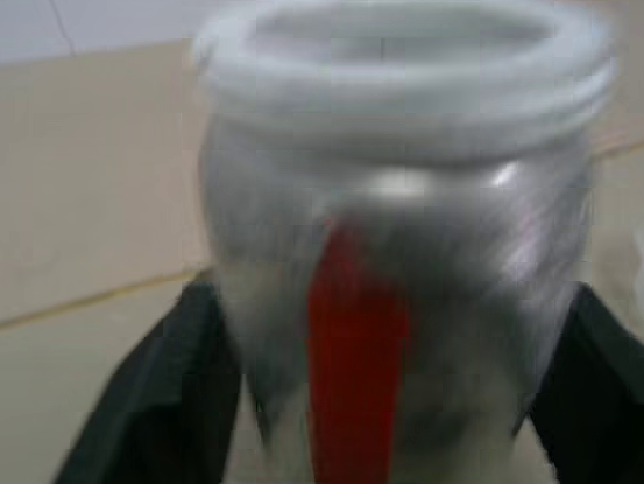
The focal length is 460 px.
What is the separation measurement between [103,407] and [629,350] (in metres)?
0.07

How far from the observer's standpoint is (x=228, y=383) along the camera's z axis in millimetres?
74

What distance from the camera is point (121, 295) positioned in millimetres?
155

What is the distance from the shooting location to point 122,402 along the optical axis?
61 mm

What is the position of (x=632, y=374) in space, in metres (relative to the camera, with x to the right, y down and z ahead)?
(0.043, 0.018, 0.062)

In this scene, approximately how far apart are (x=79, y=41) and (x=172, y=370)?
20.30 inches

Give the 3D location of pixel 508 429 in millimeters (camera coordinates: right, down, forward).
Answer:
(29, 29, 71)

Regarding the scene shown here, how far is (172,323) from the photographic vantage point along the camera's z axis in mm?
69

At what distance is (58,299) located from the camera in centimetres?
15.1

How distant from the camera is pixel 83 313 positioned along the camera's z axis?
0.15m

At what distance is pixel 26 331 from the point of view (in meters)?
0.14

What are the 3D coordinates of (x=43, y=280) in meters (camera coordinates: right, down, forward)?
(-0.096, 0.013, 0.159)

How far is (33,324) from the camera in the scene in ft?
0.48

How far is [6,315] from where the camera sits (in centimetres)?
14.7
